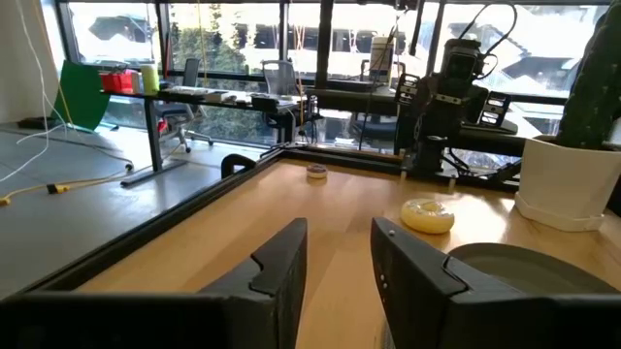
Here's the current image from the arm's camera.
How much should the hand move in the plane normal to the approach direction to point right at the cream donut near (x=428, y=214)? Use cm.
16.8 cm to the right, 16.5 cm down
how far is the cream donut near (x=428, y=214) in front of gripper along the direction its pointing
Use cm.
34.3 cm
